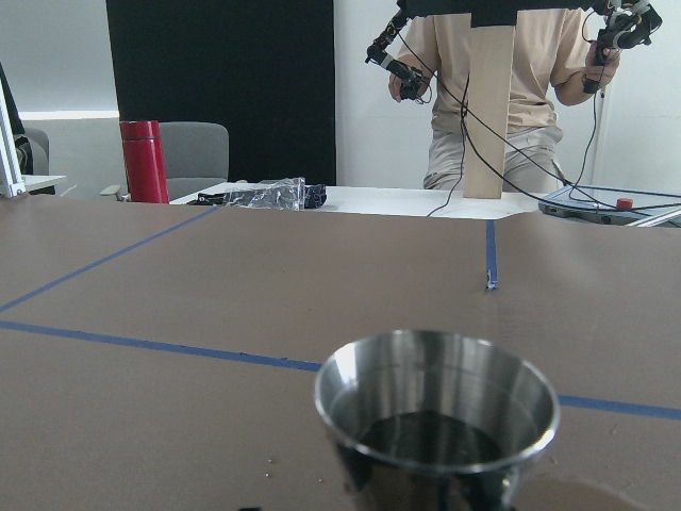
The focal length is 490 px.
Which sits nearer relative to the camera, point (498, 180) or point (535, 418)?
point (535, 418)

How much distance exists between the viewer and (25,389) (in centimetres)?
30.8

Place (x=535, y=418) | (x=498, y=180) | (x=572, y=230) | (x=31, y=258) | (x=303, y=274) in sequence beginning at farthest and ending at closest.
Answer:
1. (x=498, y=180)
2. (x=572, y=230)
3. (x=31, y=258)
4. (x=303, y=274)
5. (x=535, y=418)

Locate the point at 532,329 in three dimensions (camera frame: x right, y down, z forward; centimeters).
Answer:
(14.2, 5.3, 36.6)

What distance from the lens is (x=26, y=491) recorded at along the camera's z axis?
0.23 meters

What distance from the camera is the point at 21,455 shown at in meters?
0.25

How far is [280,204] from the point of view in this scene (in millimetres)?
1035

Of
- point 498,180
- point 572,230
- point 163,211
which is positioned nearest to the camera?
point 572,230

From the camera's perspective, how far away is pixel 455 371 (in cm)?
11.6

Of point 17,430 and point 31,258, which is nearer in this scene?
point 17,430

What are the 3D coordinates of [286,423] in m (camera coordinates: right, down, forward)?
(-0.030, 0.090, 0.271)

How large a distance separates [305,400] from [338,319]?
0.349 ft

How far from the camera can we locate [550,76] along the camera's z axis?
1.56 m

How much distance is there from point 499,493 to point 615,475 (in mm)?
183

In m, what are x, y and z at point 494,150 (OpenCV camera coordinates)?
(0.370, -0.260, 1.195)

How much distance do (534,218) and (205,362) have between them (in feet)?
1.56

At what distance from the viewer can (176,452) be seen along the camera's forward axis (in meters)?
0.25

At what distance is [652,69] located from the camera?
2185mm

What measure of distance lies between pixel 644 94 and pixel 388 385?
262.1 centimetres

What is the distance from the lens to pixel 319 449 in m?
0.25

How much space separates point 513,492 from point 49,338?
0.38 meters

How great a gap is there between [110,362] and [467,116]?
105.4 centimetres

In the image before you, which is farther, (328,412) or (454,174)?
(454,174)
